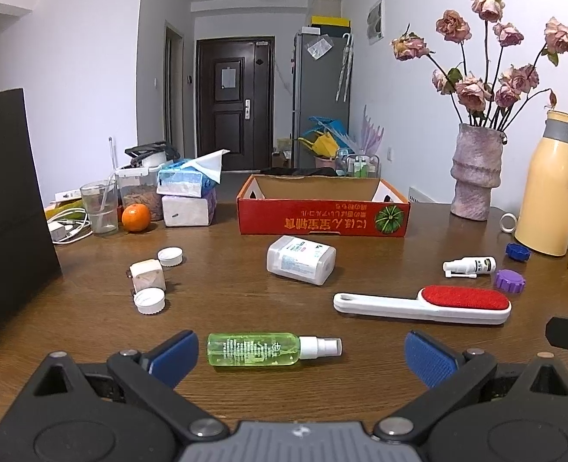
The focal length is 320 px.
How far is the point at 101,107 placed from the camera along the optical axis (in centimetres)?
246.5

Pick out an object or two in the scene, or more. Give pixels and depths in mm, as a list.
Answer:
- blue cap [518, 251]: 525 mm
- open red cardboard box [324, 220]: 605 mm
- white plastic bottle [301, 260]: 437 mm
- small white spray bottle [471, 266]: 452 mm
- brown wooden table [87, 324]: 348 mm
- purple cap [509, 282]: 410 mm

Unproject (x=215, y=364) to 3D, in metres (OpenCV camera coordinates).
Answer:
(-0.066, 0.126, 0.287)

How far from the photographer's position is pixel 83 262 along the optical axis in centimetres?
50.7

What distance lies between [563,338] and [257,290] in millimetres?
367

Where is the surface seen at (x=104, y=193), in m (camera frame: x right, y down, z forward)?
(-0.377, -0.084, 0.607)

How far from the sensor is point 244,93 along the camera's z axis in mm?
4574

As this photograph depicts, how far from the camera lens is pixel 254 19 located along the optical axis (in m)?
4.118

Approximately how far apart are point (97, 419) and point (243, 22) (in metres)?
5.196

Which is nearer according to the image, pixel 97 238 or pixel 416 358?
pixel 416 358

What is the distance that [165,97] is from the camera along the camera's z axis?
343.7 cm

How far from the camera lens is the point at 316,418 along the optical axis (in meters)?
0.239

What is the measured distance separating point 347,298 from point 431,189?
1327 millimetres

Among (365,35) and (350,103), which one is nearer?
(365,35)

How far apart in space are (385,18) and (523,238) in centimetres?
204.1

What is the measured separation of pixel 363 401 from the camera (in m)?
0.254

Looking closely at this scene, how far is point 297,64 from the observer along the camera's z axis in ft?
9.560
